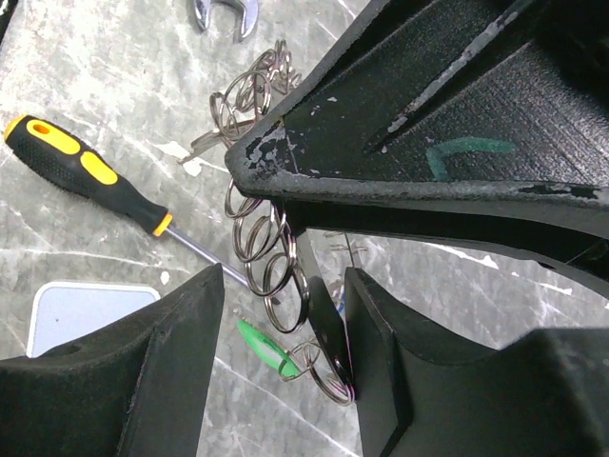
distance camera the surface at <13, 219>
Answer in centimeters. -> 24.5 cm.
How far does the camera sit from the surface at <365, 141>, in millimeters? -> 92 mm.
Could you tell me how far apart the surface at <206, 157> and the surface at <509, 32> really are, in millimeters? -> 239 mm.
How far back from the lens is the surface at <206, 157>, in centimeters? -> 29.2 cm.
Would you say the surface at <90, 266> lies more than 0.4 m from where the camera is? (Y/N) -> N.
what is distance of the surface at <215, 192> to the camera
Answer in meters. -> 0.295 m.
